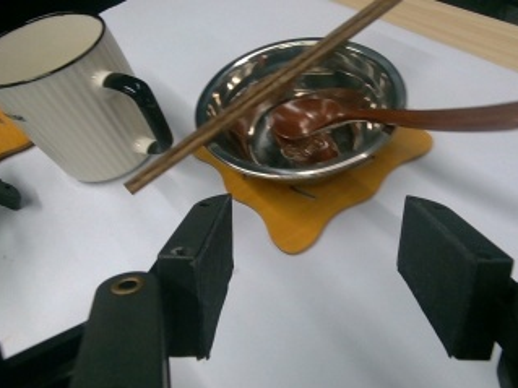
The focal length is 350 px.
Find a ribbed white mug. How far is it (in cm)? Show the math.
Location: (60, 104)
Endpoints: (25, 132), (127, 62)
Span in pixels = √((127 − 25)² + (132 − 62)²) = 124 px
Physical span ≈ 8.0 cm
Depth = focal length × physical span ÷ span in pixels = 350 × 8.0 ÷ 124 = 22.6 cm
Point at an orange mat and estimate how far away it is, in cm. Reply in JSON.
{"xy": [304, 215], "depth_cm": 23.2}
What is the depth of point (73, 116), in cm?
22.3
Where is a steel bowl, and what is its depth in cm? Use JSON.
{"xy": [304, 90], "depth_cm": 27.9}
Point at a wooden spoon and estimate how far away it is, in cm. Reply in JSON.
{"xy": [426, 116], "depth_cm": 18.5}
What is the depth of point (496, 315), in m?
0.070
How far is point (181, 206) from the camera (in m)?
0.255
